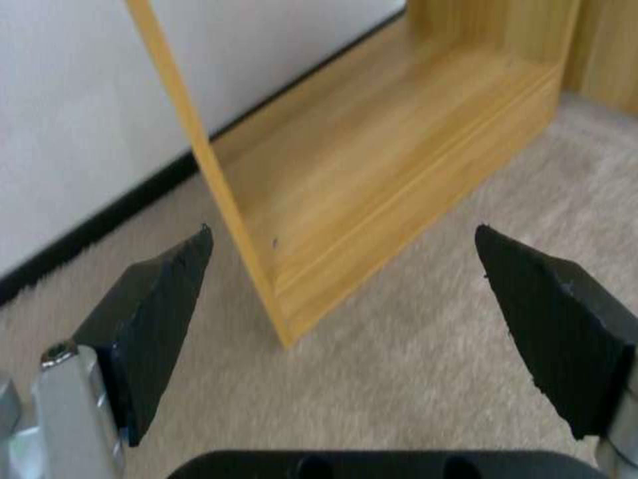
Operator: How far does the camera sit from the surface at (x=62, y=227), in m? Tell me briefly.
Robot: The depth of the surface at (x=62, y=227) is 0.664 metres.
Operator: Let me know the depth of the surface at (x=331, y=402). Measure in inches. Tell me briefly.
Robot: The surface at (x=331, y=402) has a depth from the camera of 16.1 inches.
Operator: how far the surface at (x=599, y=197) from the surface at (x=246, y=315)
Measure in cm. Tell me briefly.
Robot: The surface at (x=246, y=315) lies at a distance from the surface at (x=599, y=197) of about 54.6 centimetres.
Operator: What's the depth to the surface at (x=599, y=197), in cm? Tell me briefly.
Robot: Relative to the camera, the surface at (x=599, y=197) sits at a depth of 47.2 centimetres.
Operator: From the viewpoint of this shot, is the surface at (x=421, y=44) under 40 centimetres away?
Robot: no
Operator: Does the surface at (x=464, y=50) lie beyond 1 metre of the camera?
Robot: no
